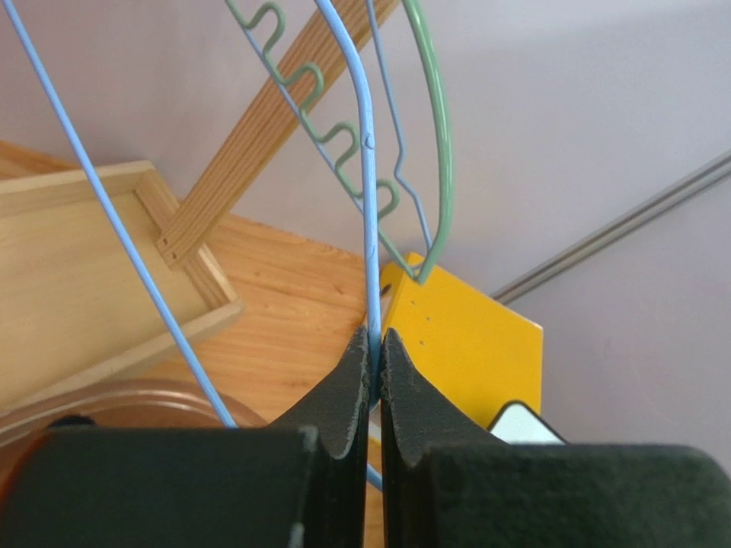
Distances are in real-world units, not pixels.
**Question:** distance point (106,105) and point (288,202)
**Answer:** Approx. 10.8 inches

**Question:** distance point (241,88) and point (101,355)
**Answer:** Approx. 13.5 inches

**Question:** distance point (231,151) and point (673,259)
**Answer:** Approx. 29.6 inches

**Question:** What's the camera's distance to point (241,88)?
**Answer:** Approx. 23.2 inches

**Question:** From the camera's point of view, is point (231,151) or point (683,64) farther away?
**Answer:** Point (683,64)

